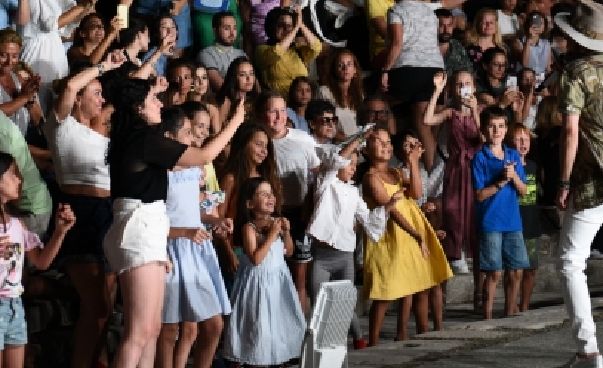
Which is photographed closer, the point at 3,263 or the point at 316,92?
the point at 3,263

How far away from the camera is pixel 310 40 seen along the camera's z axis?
1224 centimetres

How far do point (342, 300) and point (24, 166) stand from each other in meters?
2.39

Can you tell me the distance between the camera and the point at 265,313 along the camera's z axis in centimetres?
811

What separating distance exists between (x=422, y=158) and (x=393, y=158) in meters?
0.71

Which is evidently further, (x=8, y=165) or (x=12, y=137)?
(x=12, y=137)

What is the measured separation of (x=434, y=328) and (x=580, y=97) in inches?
120

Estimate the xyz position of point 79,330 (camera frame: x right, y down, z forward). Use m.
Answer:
(-1.21, 0.79, 7.80)

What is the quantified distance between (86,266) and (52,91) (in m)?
2.15

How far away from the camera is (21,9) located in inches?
400

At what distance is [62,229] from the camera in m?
6.19

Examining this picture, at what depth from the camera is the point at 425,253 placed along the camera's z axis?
9342mm

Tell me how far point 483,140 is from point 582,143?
143 inches

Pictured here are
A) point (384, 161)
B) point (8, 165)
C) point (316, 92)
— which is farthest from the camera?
point (316, 92)

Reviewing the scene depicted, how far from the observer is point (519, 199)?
417 inches

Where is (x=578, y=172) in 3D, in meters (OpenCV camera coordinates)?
(1.36, -0.05, 7.10)

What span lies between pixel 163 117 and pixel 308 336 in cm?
123

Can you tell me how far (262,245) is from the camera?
8108 mm

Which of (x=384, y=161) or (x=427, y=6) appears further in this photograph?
(x=427, y=6)

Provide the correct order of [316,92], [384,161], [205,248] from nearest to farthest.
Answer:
[205,248]
[384,161]
[316,92]

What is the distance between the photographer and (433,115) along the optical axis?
37.5 feet

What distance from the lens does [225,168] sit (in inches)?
344

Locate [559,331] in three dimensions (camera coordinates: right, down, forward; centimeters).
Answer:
(149, 85, 830)
